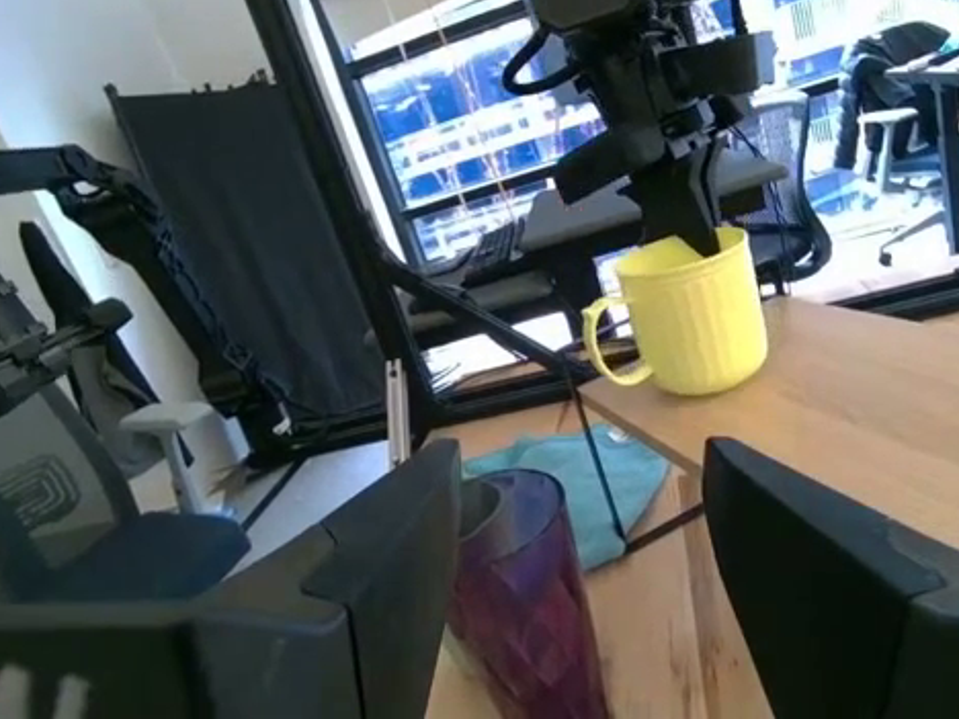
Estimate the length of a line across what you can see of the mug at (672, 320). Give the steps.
Actual size ≈ 10.4 cm
Edges: (658, 240), (686, 395)
Apparent size = √((686 − 658)² + (395 − 240)²) = 158 px
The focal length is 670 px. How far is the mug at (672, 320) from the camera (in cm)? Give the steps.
Distance = focal length × actual size / apparent size = 670 × 10.4 / 158 = 44.1 cm
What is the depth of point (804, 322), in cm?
49.8
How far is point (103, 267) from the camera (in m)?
2.875
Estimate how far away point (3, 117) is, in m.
2.574
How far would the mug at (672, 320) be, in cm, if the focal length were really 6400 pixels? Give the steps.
Distance = focal length × actual size / apparent size = 6400 × 10.4 / 158 = 421.3 cm
